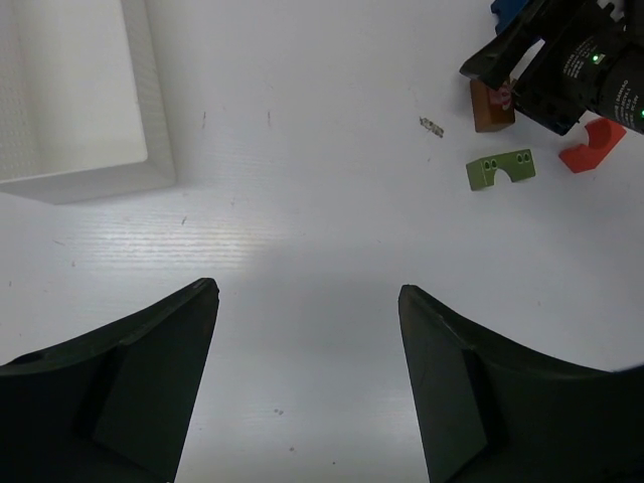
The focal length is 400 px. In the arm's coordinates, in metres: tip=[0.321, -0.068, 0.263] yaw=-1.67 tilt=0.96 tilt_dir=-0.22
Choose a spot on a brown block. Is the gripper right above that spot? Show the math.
Brown block: pixel (493, 106)
Where the gripper would land: (276, 278)
Gap right in the picture ≈ 0.219 m
Gap up in the picture ≈ 0.180 m
Picture right, in the arm's axes = (cos(yaw), sin(yaw)) = (cos(-1.67), sin(-1.67)) = (-0.099, -0.995)
Picture up, in the arm's axes = (-sin(yaw), cos(yaw)) = (0.995, -0.099)
Move = gap right * picture right + gap up * picture up = 0.219 * (-0.099, -0.995) + 0.180 * (0.995, -0.099) = (0.157, -0.236) m
Goal = tip + move = (0.321, -0.068) + (0.157, -0.236) = (0.478, -0.304) m
Distance to move = sqrt(0.157^2 + (-0.236)^2) = 0.283 m
Lined up (within 0.02 m)? 0.283 >= 0.02, so no
